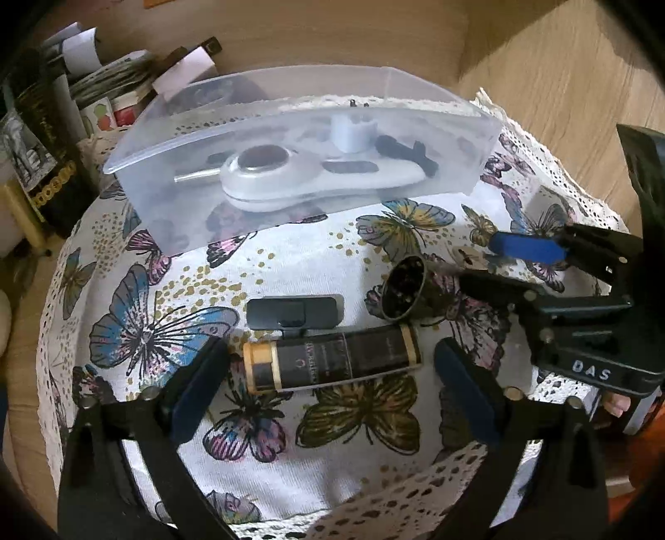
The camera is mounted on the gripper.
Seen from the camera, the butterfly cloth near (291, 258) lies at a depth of 14.3 cm.
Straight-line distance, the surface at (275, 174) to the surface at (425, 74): 41.8 cm.
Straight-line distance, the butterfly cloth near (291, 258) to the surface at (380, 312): 5.7 cm.
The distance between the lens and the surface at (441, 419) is 9.6 cm.
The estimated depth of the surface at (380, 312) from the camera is 12.8 cm.
